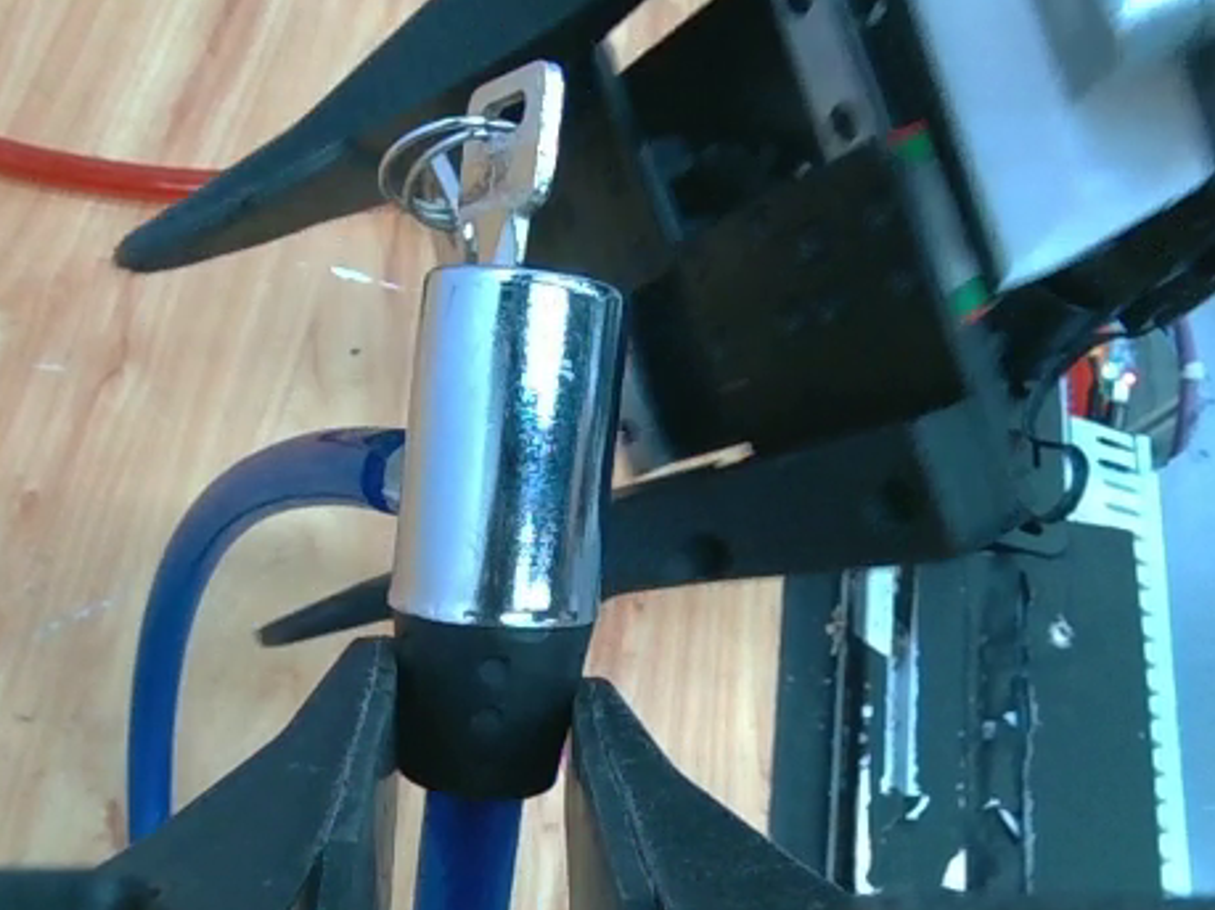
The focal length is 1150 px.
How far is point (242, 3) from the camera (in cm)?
46.9
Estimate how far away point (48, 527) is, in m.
0.369
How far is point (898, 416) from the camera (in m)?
0.168
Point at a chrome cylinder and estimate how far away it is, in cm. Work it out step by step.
Position in the image: (520, 350)
Edges: (492, 622), (525, 269)
Size in pixels = √((525 − 492)² + (622 − 269)²) = 355 px
True size ≈ 3.8 cm
Depth = focal length × true size / size in pixels = 1150 × 3.8 / 355 = 12.3 cm
